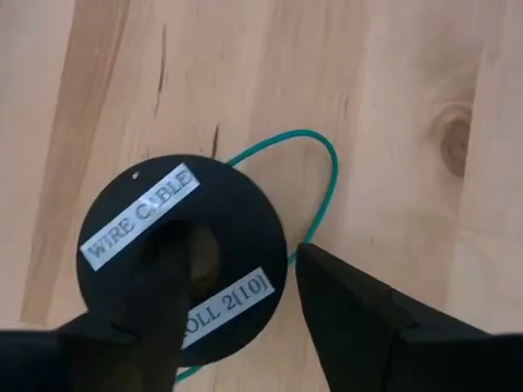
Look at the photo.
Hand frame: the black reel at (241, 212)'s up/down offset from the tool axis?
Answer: Up: 1.5 cm.
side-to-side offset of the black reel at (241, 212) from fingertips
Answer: Left: 0.3 cm.
